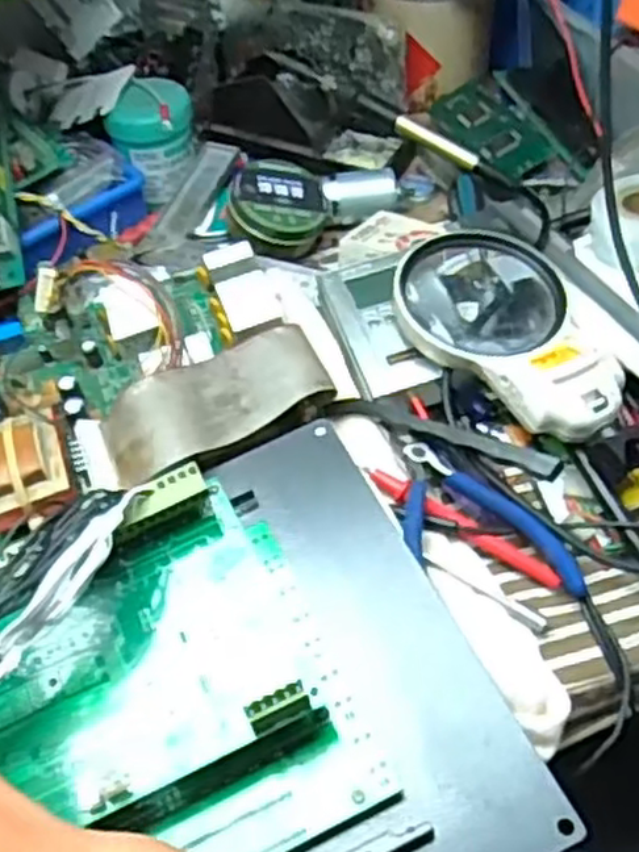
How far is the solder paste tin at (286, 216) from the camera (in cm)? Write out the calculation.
Endpoints: (226, 208), (331, 208)
True size ≈ 7.2 cm
Size in the image = 331 - 226 = 105 px
Focal length ≈ 920 px
Depth = focal length * true size / size in the image = 920 * 7.2 / 105 = 63.1 cm
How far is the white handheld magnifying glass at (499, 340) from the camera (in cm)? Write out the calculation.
Endpoints: (404, 254), (620, 409)
True size ≈ 14.7 cm
Size in the image = sqrt((620 - 404)^2 + (409 - 254)^2) = 266 px
Depth = focal length * true size / size in the image = 920 * 14.7 / 266 = 50.8 cm
